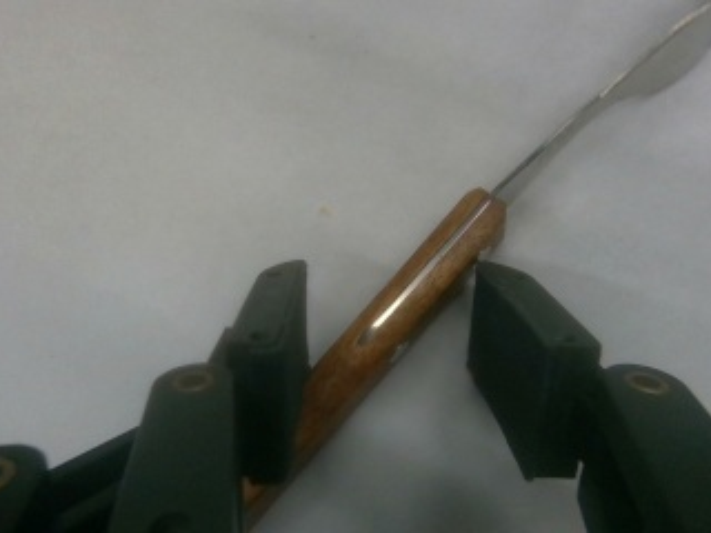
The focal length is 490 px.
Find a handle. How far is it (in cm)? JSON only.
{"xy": [354, 363], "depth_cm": 9.7}
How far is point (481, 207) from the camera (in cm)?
9.0
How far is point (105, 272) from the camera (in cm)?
12.3
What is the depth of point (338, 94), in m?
0.125
